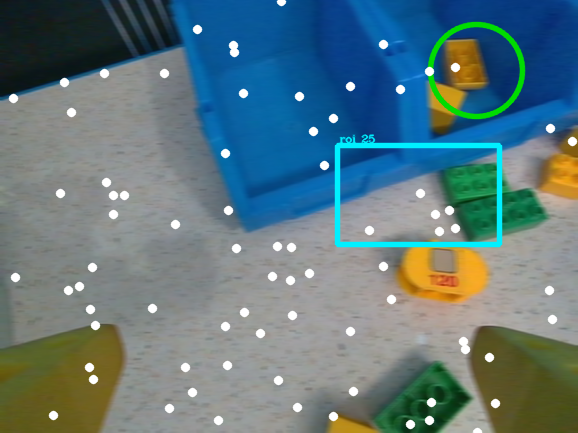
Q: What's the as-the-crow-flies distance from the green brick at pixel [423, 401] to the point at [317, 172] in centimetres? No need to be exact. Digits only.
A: 22
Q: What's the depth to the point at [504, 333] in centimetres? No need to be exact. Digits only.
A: 8
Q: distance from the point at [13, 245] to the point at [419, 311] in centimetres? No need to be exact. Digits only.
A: 39
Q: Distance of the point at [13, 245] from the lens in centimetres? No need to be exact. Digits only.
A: 35
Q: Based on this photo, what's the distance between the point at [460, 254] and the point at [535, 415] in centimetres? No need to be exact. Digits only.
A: 22
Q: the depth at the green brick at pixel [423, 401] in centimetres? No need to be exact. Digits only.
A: 25
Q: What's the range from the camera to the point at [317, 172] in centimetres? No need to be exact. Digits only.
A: 35
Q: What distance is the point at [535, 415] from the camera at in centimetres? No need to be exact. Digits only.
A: 7
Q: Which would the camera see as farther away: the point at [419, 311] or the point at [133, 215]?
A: point at [133, 215]
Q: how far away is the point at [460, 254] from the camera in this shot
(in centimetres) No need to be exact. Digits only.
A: 27
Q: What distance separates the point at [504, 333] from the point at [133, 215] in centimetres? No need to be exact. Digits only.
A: 34
